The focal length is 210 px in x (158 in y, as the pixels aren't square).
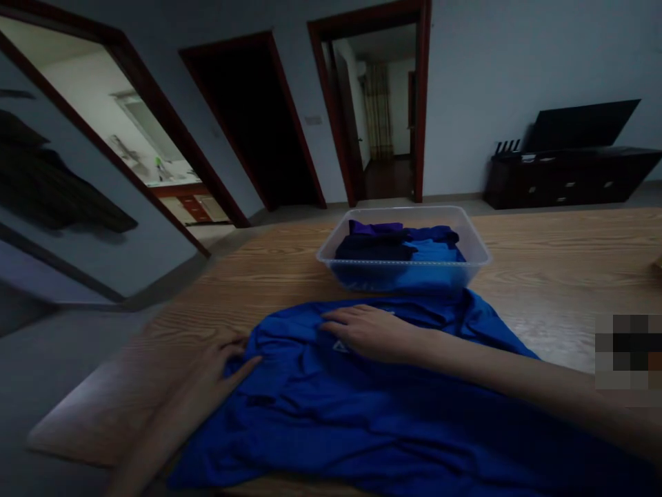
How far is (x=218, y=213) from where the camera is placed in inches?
125.67

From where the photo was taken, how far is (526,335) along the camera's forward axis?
302 mm

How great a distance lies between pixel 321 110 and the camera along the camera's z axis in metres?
2.083

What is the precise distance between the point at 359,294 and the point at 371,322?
0.522 ft

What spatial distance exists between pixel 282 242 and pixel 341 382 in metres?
0.585

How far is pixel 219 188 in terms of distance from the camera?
266.1 centimetres

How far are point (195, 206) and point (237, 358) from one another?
350.1cm

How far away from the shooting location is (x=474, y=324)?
1.062ft

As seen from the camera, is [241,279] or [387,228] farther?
[241,279]

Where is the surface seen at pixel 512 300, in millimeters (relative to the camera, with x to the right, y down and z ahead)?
(341, 131, 359)

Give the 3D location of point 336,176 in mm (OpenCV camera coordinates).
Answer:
(75, -1153, 2554)

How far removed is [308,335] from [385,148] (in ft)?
23.328

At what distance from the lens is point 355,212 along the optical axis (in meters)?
0.591

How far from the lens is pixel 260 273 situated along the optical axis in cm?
62.1

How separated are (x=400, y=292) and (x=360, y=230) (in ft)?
0.708

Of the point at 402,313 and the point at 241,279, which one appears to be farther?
the point at 241,279

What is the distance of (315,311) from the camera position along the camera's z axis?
1.389ft

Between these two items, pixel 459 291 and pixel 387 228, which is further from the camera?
pixel 387 228

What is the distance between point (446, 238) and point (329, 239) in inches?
11.24

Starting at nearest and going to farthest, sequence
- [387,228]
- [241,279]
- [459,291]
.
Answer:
[459,291], [387,228], [241,279]

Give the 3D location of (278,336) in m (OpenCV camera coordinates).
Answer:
(-0.089, 0.201, 0.382)

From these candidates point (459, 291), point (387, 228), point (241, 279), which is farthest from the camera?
point (241, 279)

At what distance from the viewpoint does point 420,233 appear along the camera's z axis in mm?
510
